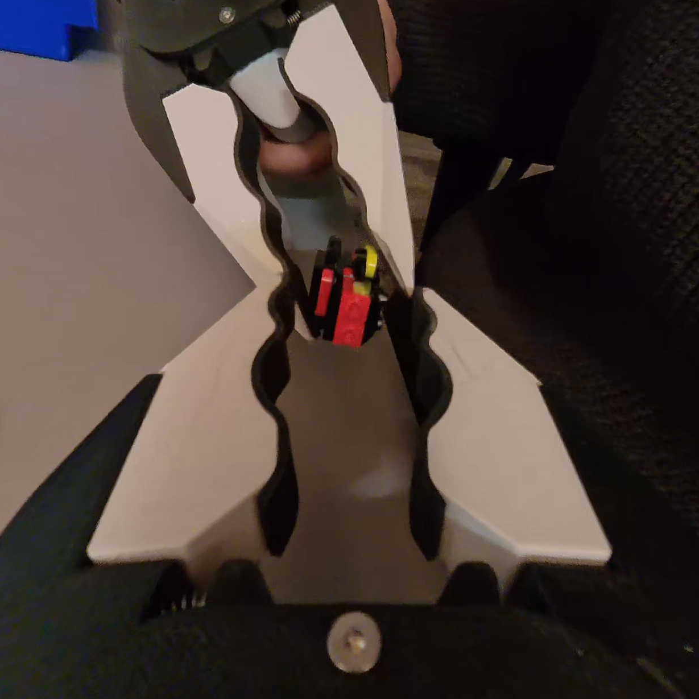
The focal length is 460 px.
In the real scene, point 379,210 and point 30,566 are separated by 122 millimetres, point to point.
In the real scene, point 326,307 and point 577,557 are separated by 93 millimetres, point to point.
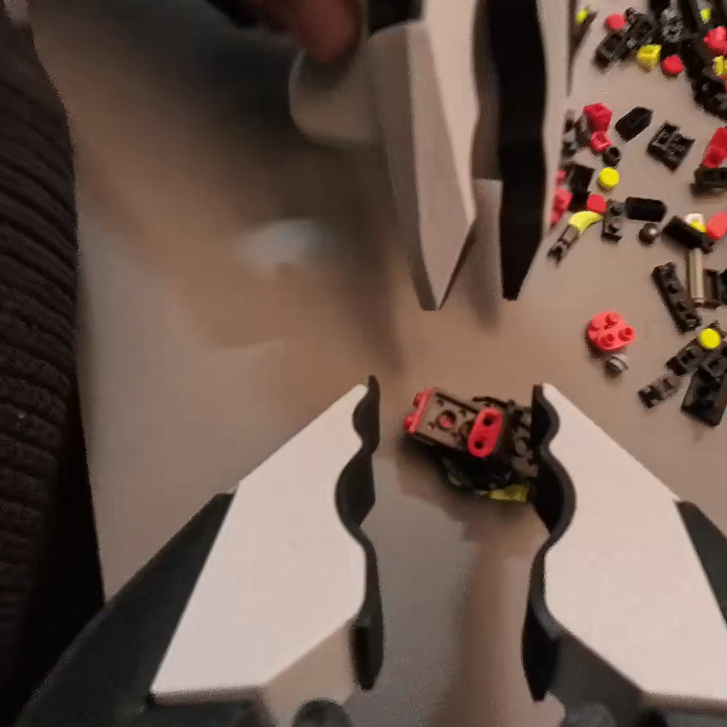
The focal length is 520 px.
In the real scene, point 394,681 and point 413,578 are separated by 31 millimetres, point to point.
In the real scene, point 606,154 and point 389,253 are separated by 104 millimetres, point to point.
